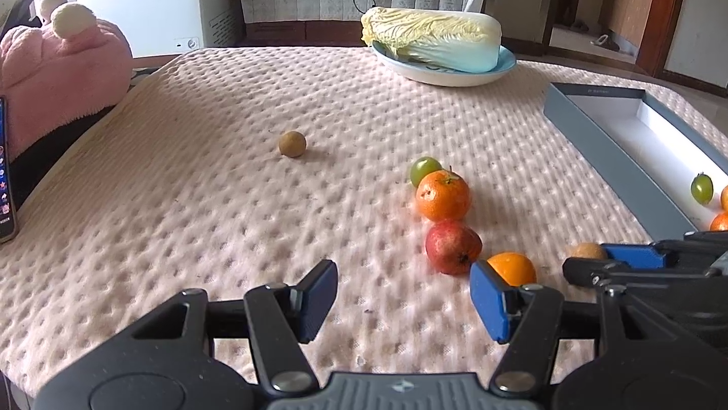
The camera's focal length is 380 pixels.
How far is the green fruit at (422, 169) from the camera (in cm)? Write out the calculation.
Physical size ≈ 2.5 cm
Edges: (410, 178), (436, 160)
Size in the image = √((436 - 410)² + (178 - 160)²) = 32 px
Depth = focal length × physical size / size in the image = 380 × 2.5 / 32 = 29.7 cm
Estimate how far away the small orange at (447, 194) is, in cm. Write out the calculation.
Physical size ≈ 3.9 cm
Edges: (415, 197), (470, 193)
Size in the image = √((470 - 415)² + (197 - 193)²) = 55 px
Depth = focal length × physical size / size in the image = 380 × 3.9 / 55 = 26.9 cm
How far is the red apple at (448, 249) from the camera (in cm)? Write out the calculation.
Physical size ≈ 3.2 cm
Edges: (436, 269), (465, 225)
Size in the image = √((465 - 436)² + (269 - 225)²) = 53 px
Depth = focal length × physical size / size in the image = 380 × 3.2 / 53 = 22.9 cm
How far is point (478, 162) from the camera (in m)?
0.343
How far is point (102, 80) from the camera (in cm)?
32.4
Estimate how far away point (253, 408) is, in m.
0.051
